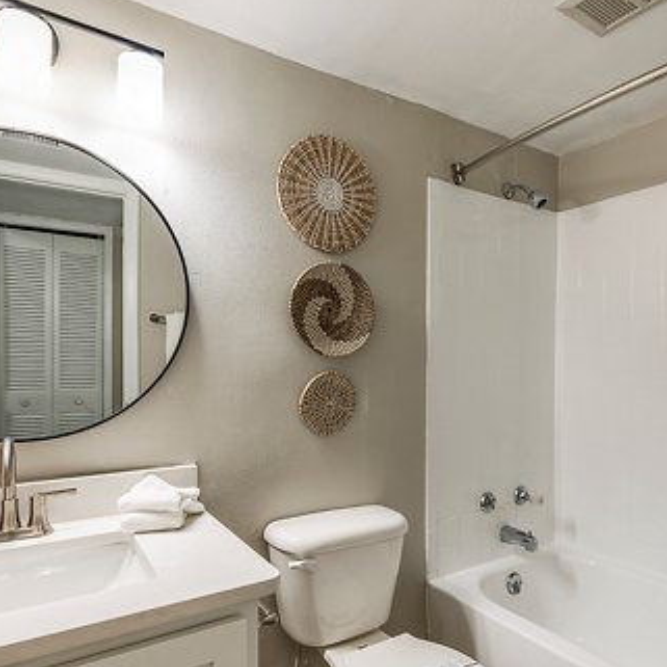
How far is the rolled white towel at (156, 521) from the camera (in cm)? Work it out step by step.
Endpoints: (119, 521), (186, 521)
Physical size ≈ 16.0 cm
Apparent size = 186 − 119 = 67 px
Focal length ≈ 500 px
Depth = focal length × physical size / apparent size = 500 × 16.0 / 67 = 119.4 cm
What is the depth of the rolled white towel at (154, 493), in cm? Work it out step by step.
Endpoints: (118, 498), (183, 498)
Physical size ≈ 15.9 cm
Apparent size = 183 − 118 = 65 px
Depth = focal length × physical size / apparent size = 500 × 15.9 / 65 = 122.3 cm
